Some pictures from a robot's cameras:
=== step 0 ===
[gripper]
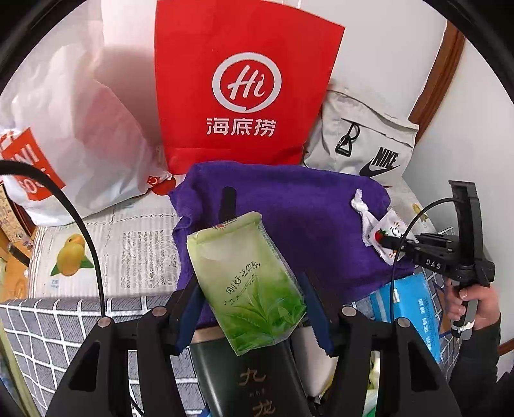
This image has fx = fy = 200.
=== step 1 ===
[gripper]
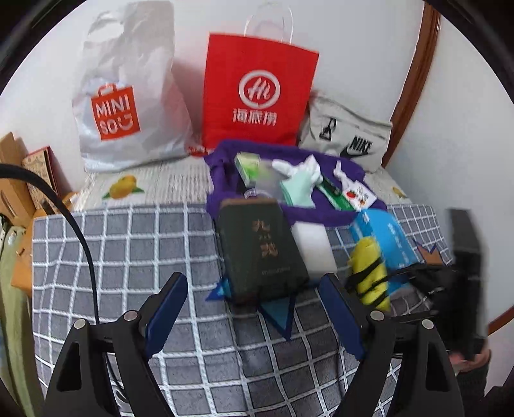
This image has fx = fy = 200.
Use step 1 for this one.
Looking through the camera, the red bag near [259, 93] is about 34.4 centimetres away.
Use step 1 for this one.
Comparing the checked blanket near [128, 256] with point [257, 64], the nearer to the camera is the checked blanket near [128, 256].
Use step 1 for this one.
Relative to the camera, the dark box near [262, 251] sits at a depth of 20.4 centimetres.
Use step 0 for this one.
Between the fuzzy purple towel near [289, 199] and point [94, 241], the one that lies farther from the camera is the fuzzy purple towel near [289, 199].
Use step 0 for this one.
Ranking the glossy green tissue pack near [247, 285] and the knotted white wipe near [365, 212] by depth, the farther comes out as the knotted white wipe.
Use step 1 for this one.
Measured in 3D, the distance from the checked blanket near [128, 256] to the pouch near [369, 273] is 29.7 centimetres.
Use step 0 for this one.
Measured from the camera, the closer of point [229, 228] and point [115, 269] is point [229, 228].
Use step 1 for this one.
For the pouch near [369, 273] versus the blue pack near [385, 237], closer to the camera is the pouch.
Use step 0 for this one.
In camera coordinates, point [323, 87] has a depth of 21.3 centimetres.
